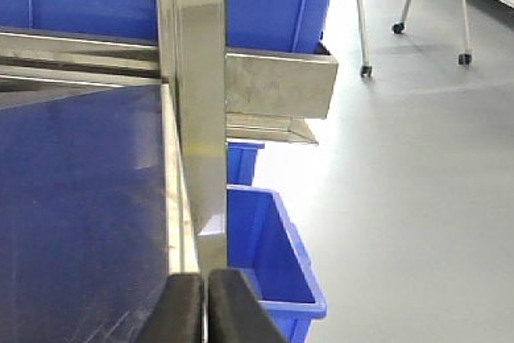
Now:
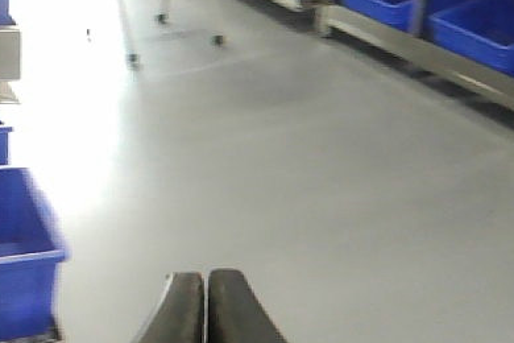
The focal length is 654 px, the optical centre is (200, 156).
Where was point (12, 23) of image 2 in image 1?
[325, 52]
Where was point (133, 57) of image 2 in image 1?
[367, 69]
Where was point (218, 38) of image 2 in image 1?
[465, 58]
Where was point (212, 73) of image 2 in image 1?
[456, 97]
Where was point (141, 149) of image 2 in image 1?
[372, 175]
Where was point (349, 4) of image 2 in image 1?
out of view
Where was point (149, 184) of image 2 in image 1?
[381, 217]
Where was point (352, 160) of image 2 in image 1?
out of view
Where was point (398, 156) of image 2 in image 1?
out of view
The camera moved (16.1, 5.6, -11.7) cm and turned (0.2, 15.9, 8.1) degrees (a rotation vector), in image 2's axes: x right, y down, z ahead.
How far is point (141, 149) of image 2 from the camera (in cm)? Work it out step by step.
Same point in image 1: (372, 175)
Lens distortion: small
With the camera's turn undone = (372, 175) rotated by (-0.2, -15.9, -8.1) degrees = (188, 166)
Parallax in x = 188 - 141 = 47 px
Pixels from centre = 188 - 200 = -12 px
Depth = (focal length * move right - pixels from centre * move ahead) / parallax = (654 * 16.1 - (-12) * (-11.7)) / 47 = (10529.4 - 140.4) / 47 = 10389 / 47 = 221.0 cm
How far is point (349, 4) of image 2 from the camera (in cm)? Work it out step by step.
Same point in image 1: out of view, so can't triangulate
Depth ~ 304.7 cm
